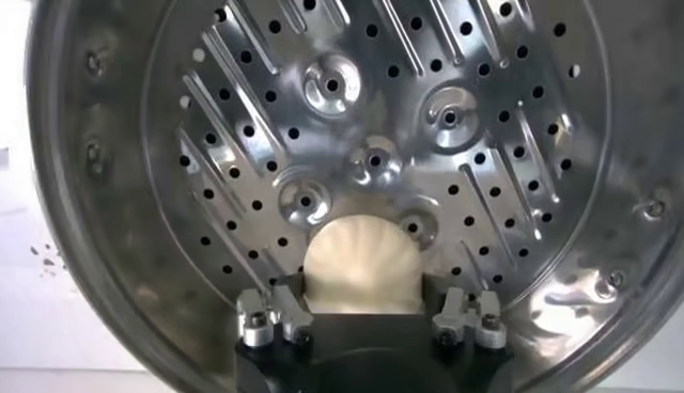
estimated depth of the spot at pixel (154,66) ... 0.198 m
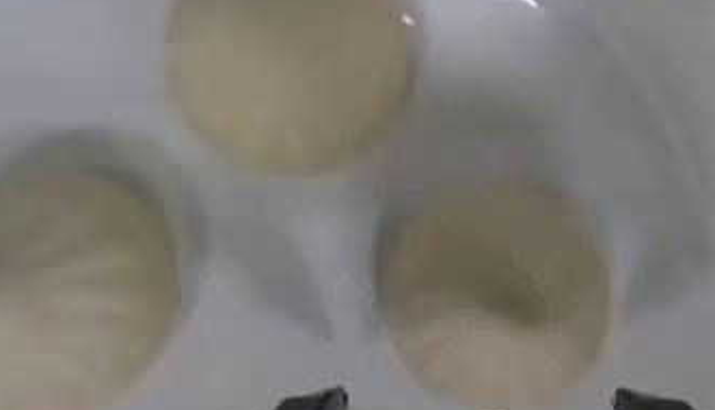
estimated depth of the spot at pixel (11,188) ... 0.253 m
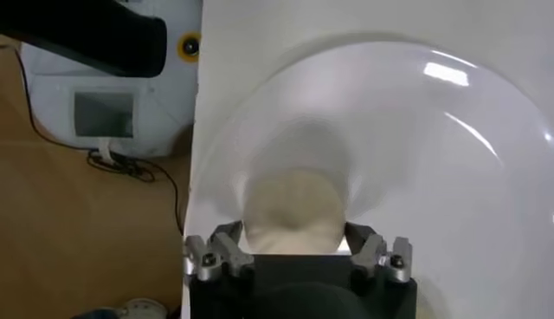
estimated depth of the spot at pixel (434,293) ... 0.240 m
